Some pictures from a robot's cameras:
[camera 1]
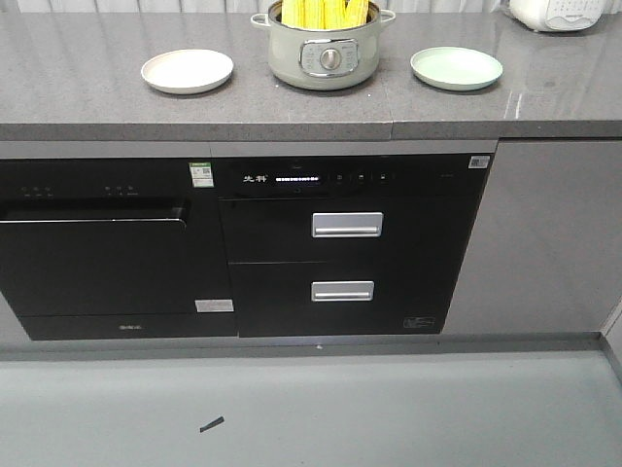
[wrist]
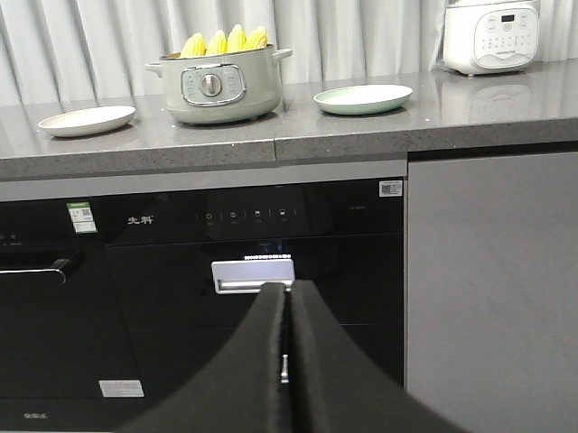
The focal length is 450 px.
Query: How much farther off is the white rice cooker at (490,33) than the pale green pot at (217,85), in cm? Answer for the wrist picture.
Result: The offset in depth of the white rice cooker at (490,33) relative to the pale green pot at (217,85) is 23 cm.
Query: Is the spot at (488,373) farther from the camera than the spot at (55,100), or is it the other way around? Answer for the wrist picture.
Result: Between the spot at (55,100) and the spot at (488,373), the one that lies farther from the camera is the spot at (55,100).
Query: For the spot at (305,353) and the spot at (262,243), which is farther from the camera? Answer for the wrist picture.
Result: Of the spot at (305,353) and the spot at (262,243), the camera is farther from the spot at (262,243).
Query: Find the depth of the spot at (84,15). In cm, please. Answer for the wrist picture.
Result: The spot at (84,15) has a depth from the camera of 132 cm.
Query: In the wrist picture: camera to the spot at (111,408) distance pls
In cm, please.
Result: The range from the camera to the spot at (111,408) is 108 cm.
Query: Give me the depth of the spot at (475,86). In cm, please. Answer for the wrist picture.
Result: In camera coordinates, the spot at (475,86) has a depth of 102 cm.
